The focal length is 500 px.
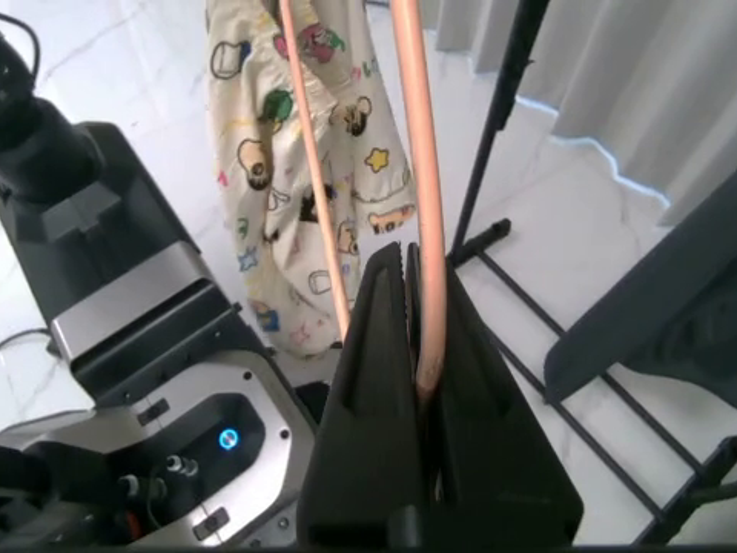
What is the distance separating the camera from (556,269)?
128.8cm

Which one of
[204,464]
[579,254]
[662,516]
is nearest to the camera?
[204,464]

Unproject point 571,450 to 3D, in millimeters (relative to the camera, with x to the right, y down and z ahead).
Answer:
(429, 368, 1045)

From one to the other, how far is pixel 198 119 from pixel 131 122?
0.204 meters

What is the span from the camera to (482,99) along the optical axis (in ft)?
5.290

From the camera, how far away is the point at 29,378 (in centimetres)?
106.7

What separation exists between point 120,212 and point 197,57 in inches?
54.44

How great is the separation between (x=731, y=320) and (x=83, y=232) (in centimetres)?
76.5

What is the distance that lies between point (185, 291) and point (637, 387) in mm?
1063

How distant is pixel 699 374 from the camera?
76.4 centimetres

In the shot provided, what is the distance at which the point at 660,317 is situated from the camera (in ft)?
1.927

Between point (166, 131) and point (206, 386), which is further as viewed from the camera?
point (166, 131)

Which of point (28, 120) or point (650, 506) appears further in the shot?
point (650, 506)

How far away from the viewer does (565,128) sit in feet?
4.941

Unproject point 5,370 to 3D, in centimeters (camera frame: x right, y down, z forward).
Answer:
(-80.8, 21.0, 107.5)

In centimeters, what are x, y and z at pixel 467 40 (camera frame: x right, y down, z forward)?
(33.6, -80.6, 168.1)

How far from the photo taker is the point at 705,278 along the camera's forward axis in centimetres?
52.2

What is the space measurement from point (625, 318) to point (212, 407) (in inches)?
19.77

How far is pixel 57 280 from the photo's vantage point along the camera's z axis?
459 mm

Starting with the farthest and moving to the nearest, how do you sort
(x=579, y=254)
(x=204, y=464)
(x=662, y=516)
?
(x=579, y=254)
(x=662, y=516)
(x=204, y=464)

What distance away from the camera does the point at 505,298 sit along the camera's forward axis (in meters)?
1.235

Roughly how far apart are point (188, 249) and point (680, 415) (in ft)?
3.676

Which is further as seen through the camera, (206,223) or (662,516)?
(206,223)
